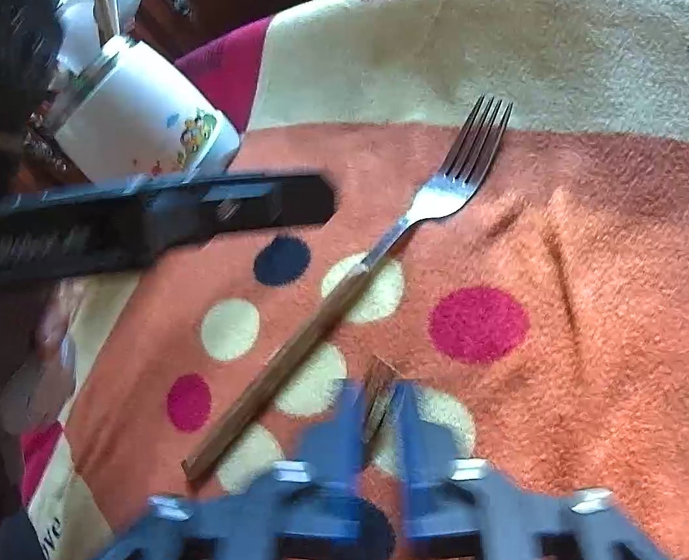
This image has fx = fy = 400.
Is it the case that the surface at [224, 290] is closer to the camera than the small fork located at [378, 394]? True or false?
False

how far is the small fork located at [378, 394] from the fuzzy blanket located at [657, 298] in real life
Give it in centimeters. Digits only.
9.9

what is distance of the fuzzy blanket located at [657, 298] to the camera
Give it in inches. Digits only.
3.8

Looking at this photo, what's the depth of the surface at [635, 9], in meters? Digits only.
0.106

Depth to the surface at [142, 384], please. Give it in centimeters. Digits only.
20.2

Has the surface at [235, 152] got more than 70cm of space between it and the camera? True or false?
False

